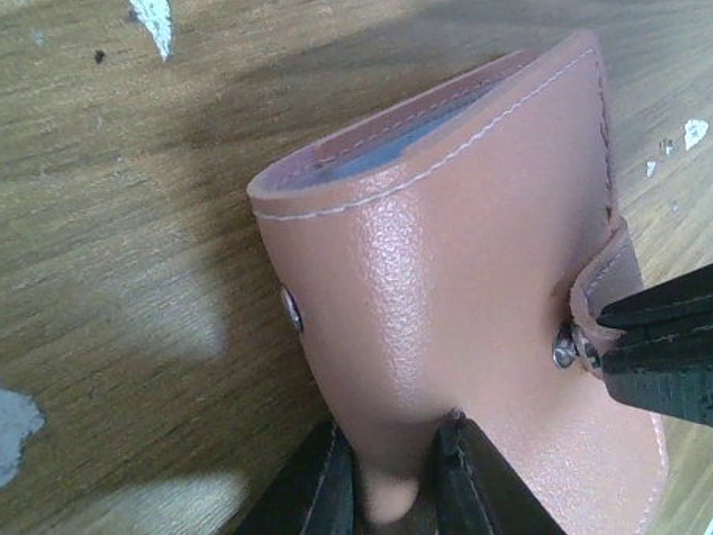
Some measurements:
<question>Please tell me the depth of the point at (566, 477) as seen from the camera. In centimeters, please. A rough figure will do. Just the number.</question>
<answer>11</answer>
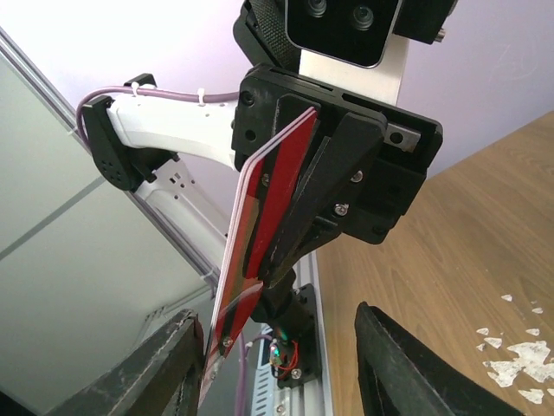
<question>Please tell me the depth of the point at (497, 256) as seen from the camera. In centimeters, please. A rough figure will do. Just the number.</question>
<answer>44</answer>
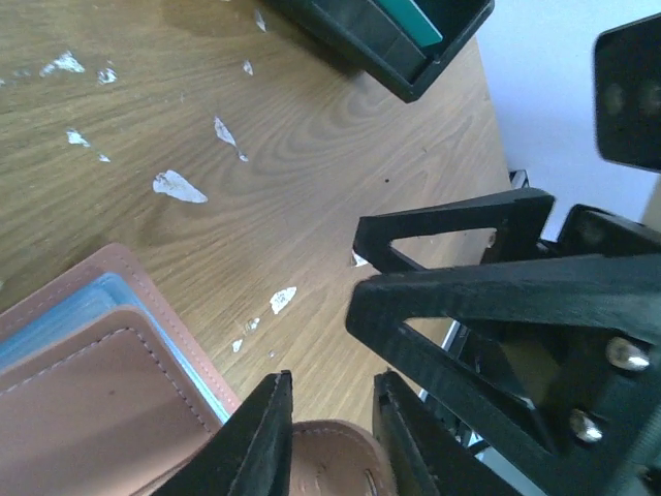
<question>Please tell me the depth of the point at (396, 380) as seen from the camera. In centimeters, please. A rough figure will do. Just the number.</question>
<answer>9</answer>
